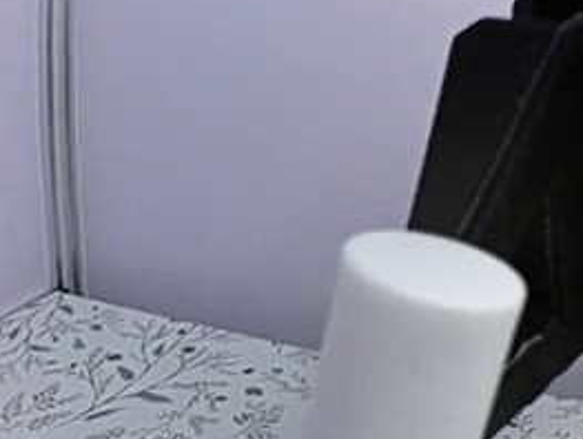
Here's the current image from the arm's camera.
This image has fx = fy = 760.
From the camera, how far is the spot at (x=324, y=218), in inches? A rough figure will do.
30 inches
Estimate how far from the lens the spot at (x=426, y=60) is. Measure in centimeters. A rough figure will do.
68 centimeters
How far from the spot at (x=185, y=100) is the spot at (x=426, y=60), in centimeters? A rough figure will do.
27 centimeters
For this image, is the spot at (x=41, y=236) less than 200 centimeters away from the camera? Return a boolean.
True
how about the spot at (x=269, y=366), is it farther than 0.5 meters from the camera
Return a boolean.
True
